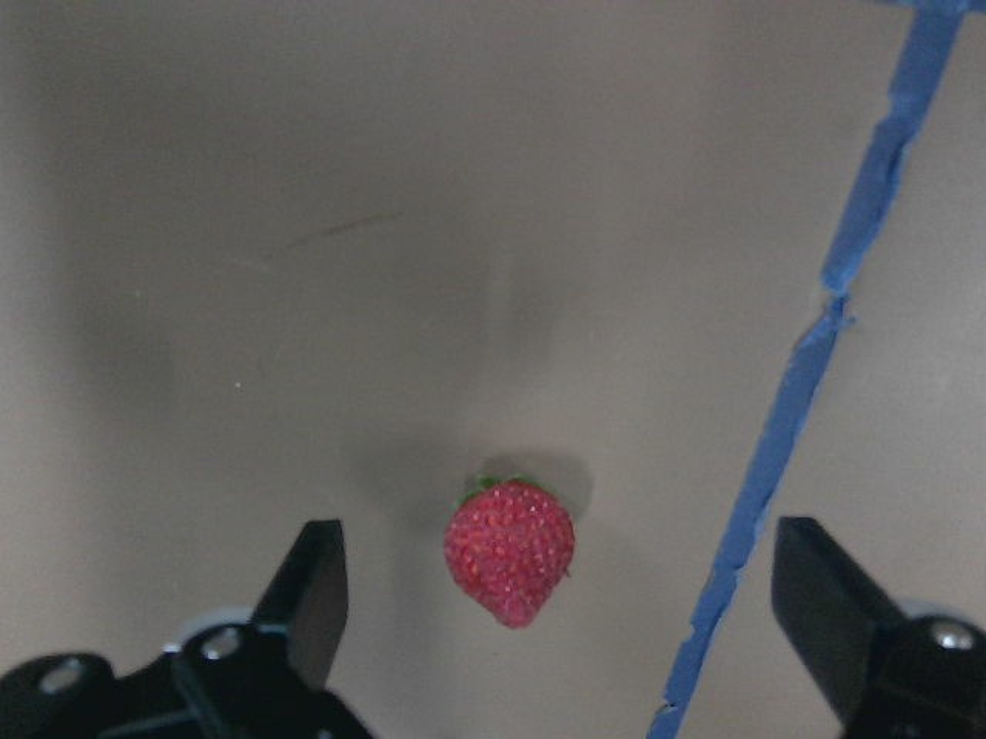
Find: distance between gripper tips and the strawberry near (x=509, y=535). 0.012 m.
